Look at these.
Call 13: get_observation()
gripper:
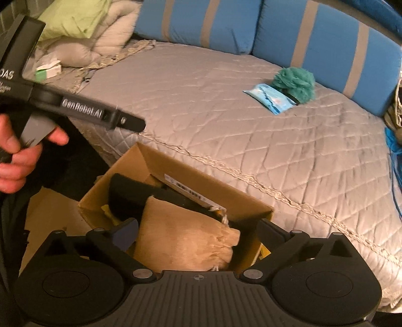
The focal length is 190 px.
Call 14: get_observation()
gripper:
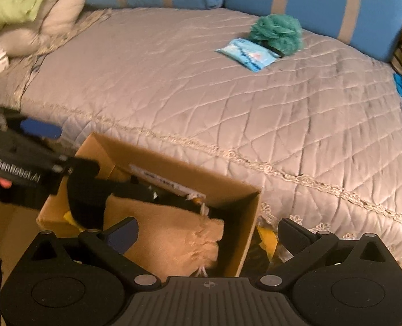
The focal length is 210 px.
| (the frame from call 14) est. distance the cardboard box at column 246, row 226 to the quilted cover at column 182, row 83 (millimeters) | 262 |
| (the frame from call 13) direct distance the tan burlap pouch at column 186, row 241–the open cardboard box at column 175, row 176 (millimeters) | 127 |
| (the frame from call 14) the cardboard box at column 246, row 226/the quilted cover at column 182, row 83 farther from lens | quilted cover |
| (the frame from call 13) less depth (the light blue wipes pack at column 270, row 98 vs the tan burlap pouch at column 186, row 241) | tan burlap pouch |
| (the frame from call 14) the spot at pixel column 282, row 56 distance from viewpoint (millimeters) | 364 |
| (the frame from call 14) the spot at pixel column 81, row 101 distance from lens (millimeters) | 361 |
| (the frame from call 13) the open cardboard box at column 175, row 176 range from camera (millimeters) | 304 |
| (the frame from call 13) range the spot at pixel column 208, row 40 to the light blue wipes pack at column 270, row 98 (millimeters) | 444 |
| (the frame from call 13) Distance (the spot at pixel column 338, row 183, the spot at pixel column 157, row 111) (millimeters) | 396 |
